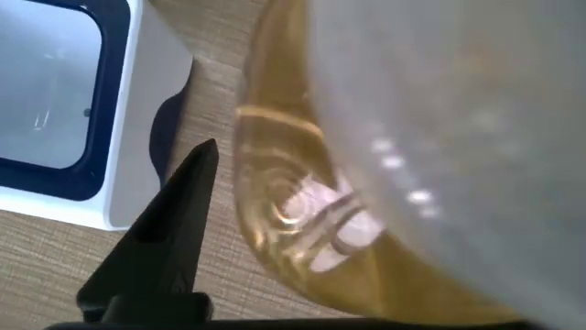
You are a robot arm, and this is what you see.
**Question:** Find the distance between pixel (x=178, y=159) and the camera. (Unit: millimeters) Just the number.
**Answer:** 177

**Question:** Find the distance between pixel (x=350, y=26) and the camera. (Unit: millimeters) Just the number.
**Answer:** 178

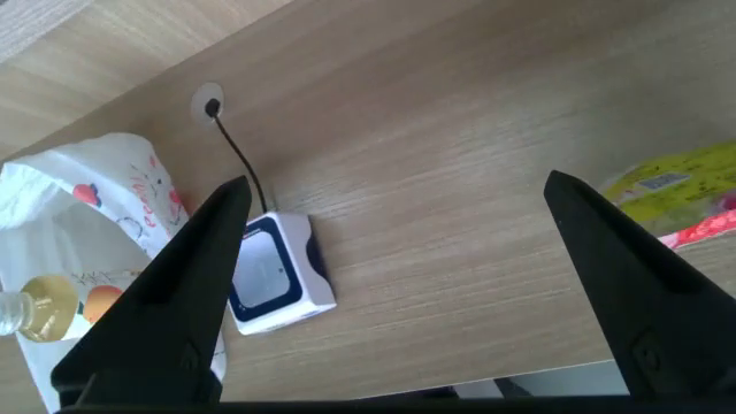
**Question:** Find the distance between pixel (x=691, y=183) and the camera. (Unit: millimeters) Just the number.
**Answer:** 238

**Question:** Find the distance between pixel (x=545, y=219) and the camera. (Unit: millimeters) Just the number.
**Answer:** 342

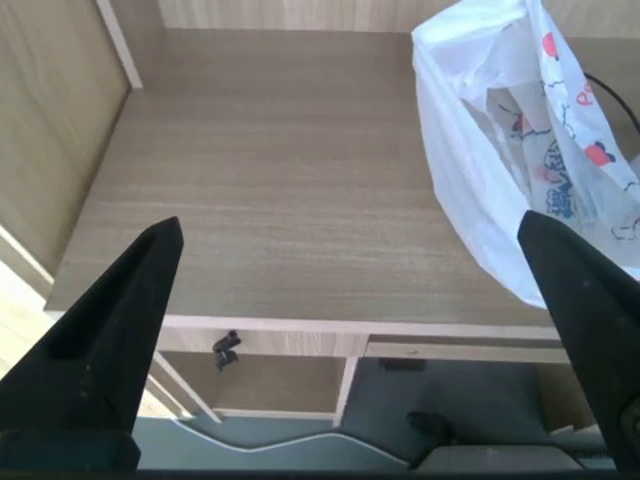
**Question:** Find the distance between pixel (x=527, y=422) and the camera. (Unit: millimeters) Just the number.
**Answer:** 1018

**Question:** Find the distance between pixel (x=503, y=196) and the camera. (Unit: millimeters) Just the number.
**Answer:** 368

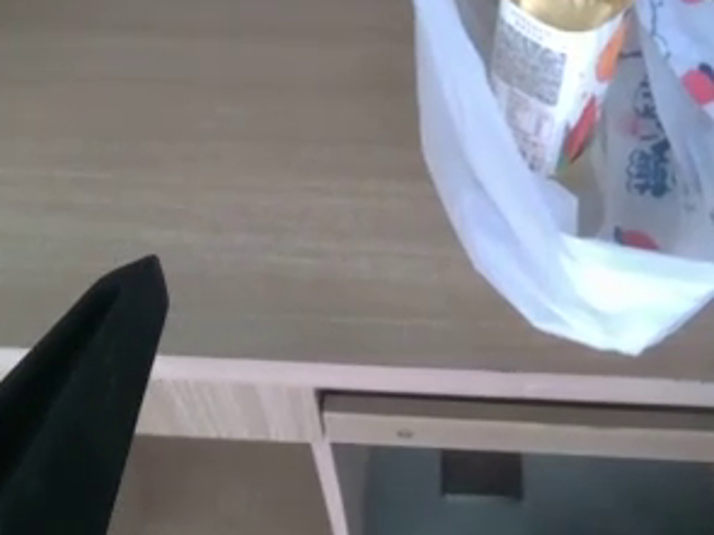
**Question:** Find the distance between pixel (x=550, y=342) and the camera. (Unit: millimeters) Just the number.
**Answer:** 430

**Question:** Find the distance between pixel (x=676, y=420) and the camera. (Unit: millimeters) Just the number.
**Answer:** 495

